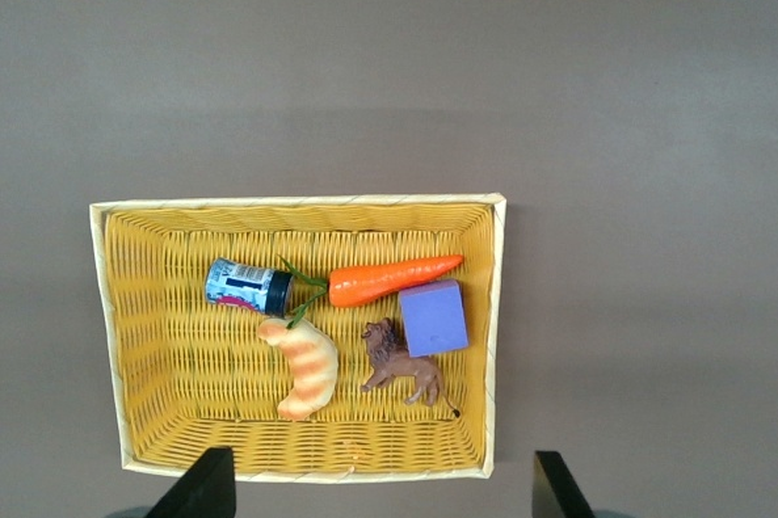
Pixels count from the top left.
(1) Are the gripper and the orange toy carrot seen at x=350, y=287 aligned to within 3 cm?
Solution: No
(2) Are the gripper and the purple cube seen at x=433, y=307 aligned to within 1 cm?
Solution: No
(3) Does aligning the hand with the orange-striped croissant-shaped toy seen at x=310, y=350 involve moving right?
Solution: No
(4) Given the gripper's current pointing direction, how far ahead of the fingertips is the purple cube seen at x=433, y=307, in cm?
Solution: 33.2 cm
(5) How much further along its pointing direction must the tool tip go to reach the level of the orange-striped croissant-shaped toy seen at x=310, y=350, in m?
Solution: 0.359 m
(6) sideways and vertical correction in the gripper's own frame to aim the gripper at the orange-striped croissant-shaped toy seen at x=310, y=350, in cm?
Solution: 10.3 cm to the left, then 5.8 cm down
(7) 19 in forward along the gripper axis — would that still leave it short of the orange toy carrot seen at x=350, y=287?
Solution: No
